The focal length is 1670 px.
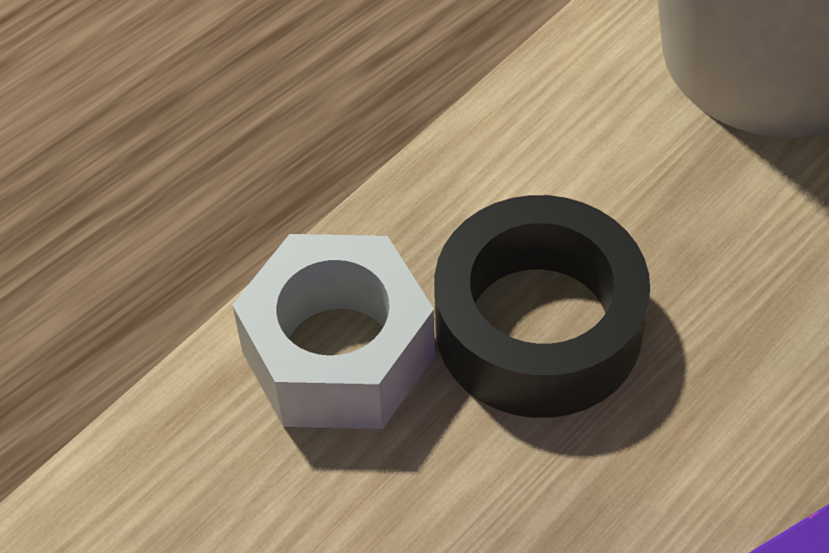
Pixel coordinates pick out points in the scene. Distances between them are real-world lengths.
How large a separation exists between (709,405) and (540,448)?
40 millimetres

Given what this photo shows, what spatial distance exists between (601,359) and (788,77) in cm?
8.5

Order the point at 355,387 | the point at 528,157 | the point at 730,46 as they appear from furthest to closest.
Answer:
the point at 528,157 → the point at 730,46 → the point at 355,387

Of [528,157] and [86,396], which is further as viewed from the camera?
[528,157]

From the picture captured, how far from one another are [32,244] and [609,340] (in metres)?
0.142

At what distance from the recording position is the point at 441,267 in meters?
0.374

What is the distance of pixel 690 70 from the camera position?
0.411m

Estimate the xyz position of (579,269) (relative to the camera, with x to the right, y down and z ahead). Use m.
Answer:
(0.038, -0.002, 0.390)

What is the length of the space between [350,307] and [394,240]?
0.022 meters

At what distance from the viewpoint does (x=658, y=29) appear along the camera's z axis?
43.6cm

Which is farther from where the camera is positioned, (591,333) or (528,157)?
(528,157)

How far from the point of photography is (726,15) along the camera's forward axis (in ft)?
1.242

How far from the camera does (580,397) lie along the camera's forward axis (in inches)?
14.52

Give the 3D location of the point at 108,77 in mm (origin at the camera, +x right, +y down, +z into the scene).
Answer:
(-79, -51, 432)

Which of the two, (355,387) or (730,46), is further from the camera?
(730,46)

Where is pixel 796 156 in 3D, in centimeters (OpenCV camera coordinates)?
(9.4, -2.9, 41.2)

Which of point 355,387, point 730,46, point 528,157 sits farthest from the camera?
point 528,157

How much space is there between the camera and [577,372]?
1.177 feet

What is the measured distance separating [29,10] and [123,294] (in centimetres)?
9.6

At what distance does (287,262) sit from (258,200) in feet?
0.132

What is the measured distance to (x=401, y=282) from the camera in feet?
1.215

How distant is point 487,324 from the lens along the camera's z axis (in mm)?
365

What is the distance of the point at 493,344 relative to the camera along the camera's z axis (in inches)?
14.27
